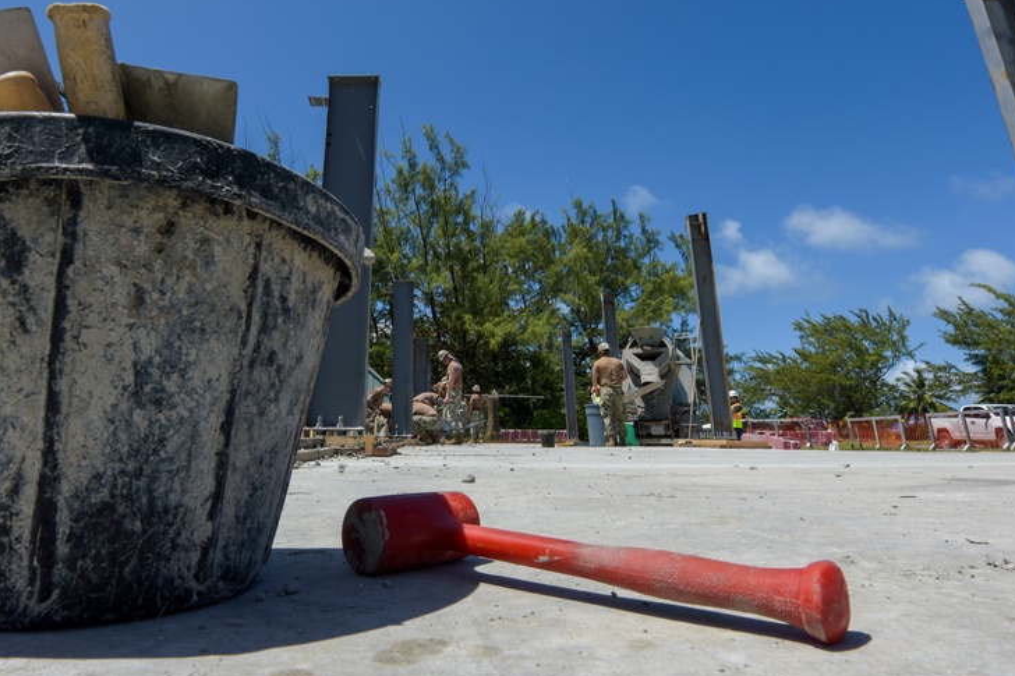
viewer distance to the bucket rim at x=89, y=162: 52.8 centimetres.
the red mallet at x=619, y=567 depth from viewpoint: 60.1 centimetres.
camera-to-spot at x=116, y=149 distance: 53.2 centimetres.
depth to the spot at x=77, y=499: 54.2 centimetres.
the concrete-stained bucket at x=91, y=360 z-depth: 54.4 centimetres.
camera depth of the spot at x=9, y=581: 54.2 centimetres.
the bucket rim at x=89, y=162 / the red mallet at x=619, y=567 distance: 45.3 centimetres.
